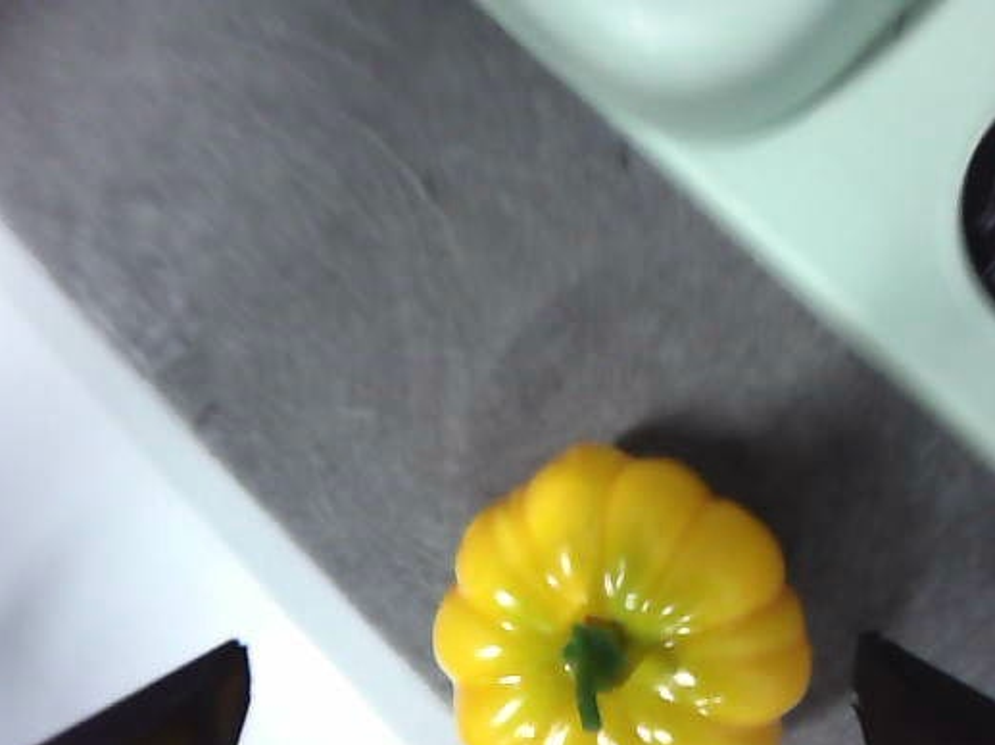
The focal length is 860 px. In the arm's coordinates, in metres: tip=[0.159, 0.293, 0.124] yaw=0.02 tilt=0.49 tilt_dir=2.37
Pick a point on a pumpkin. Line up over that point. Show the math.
Pumpkin: at (623, 636)
Where the gripper would land: (651, 597)
Gap right in the picture ≈ -0.005 m
Gap up in the picture ≈ -0.008 m
Picture right, in the arm's axes = (cos(yaw), sin(yaw)) = (cos(0.02), sin(0.02)) = (1.000, 0.020)
Picture up, in the arm's axes = (-sin(yaw), cos(yaw)) = (-0.020, 1.000)
Move = gap right × picture right + gap up × picture up = -0.005 × (1.000, 0.020) + (-0.008) × (-0.020, 1.000) = (-0.005, -0.008) m
New position = tip + move = (0.159, 0.293) + (-0.005, -0.008) = (0.154, 0.285) m
Distance to move = √((-0.005)² + (-0.008)²) = 0.009 m
Lined up before moving (within 0.02 m)? 0.009 < 0.02, so yes
